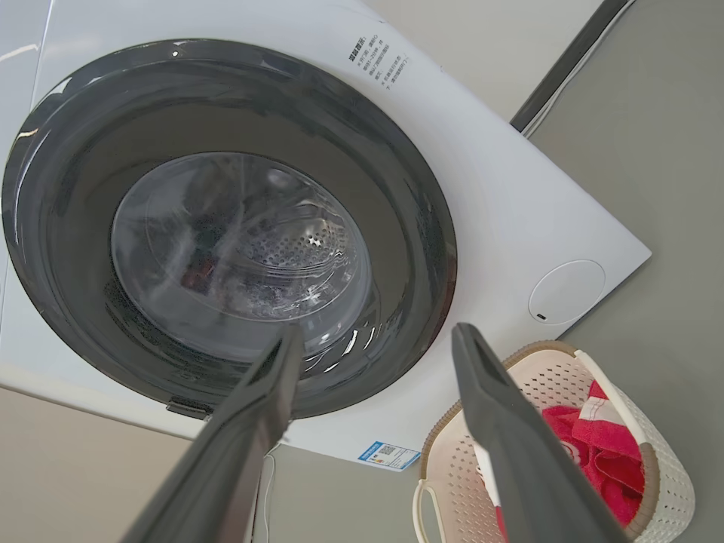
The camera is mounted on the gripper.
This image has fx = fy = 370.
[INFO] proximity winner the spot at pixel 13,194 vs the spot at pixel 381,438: The spot at pixel 13,194.
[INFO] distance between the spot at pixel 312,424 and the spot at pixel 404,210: 39 centimeters.
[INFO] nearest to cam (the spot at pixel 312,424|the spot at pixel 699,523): The spot at pixel 699,523.
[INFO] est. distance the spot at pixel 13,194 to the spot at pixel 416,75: 37 centimeters.
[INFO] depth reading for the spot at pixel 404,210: 34 centimeters.
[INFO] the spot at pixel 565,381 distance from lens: 42 centimeters.
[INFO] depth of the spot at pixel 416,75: 31 centimeters.
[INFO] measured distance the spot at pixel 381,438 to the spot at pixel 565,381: 31 centimeters.
